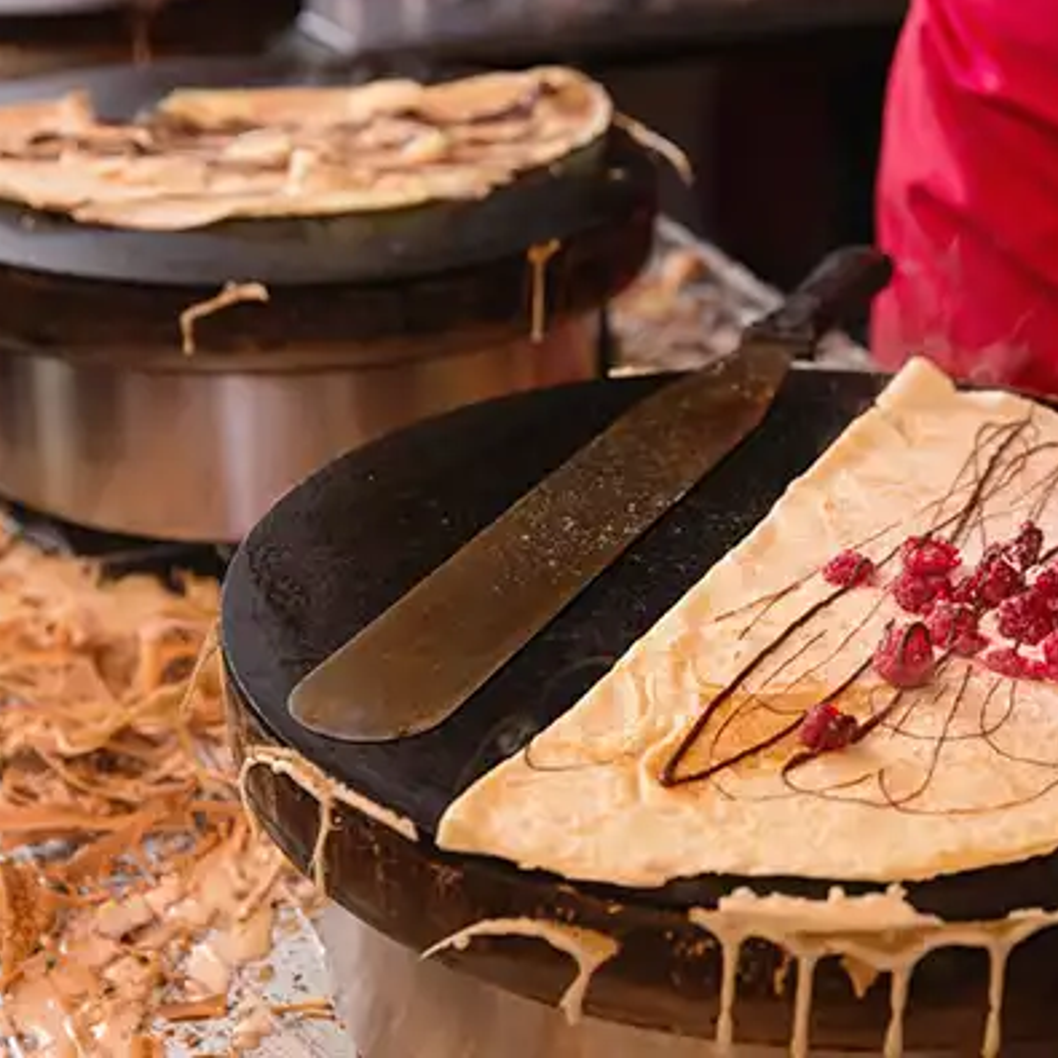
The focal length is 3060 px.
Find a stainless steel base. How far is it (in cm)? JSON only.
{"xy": [207, 424], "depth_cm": 133.7}
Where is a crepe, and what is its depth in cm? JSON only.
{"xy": [944, 729], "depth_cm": 99.8}
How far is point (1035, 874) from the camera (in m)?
0.931
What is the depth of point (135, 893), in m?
1.166
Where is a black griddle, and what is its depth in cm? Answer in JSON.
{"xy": [662, 970], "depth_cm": 91.2}
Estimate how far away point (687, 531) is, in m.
1.140
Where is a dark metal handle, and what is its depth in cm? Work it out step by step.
Position in the image: (823, 301)
Edge pixels: (745, 344), (885, 255)
Span in pixels = √((885 − 745)² + (344 − 255)²) = 166 px
Actual span ≈ 7.2 cm
Depth = focal length × actual span / span in pixels = 3060 × 7.2 / 166 = 132.7 cm
